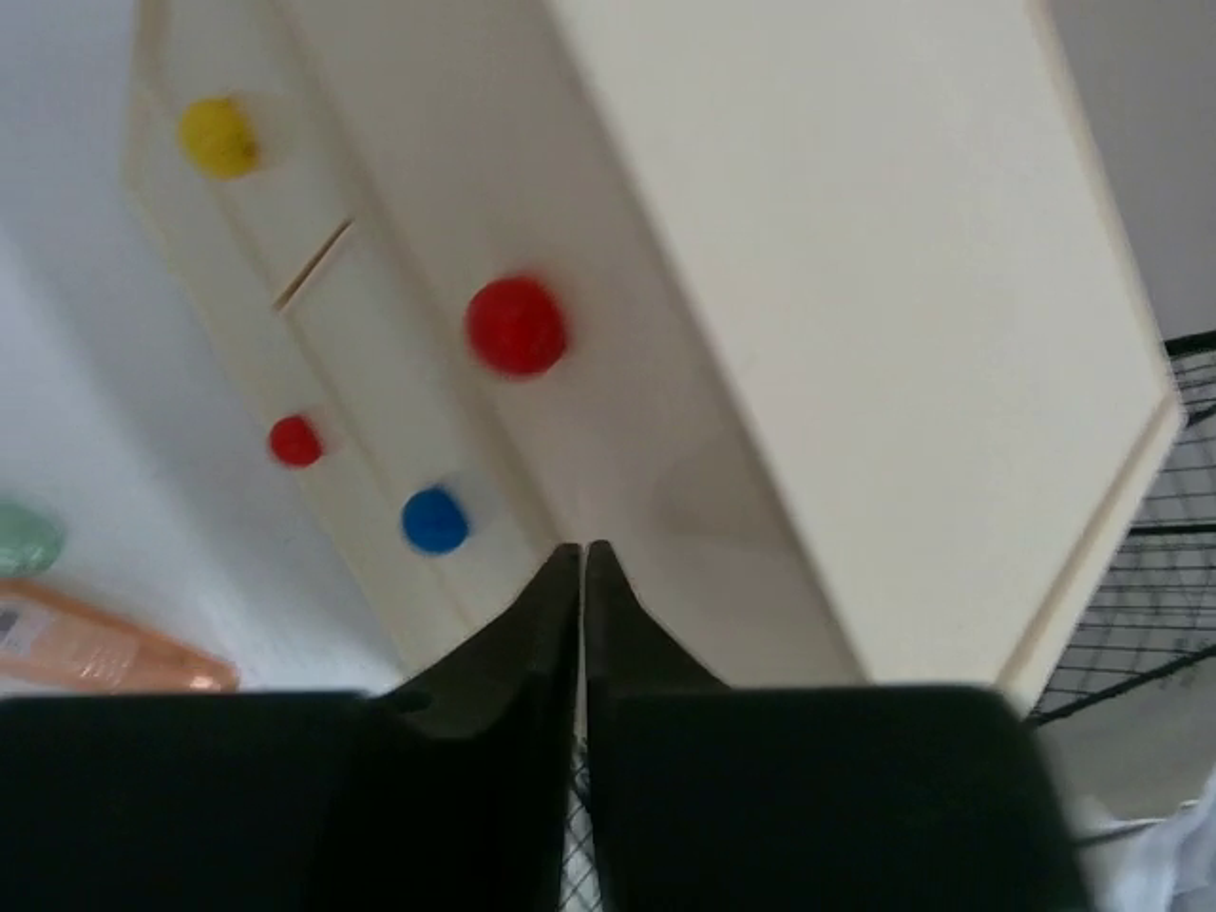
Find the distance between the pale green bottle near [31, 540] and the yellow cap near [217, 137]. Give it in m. 0.152 metres
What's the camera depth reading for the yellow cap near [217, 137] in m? 0.179 metres
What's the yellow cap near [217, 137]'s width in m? 0.017 metres
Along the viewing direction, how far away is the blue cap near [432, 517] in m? 0.202 metres
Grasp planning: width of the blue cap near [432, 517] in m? 0.017 metres
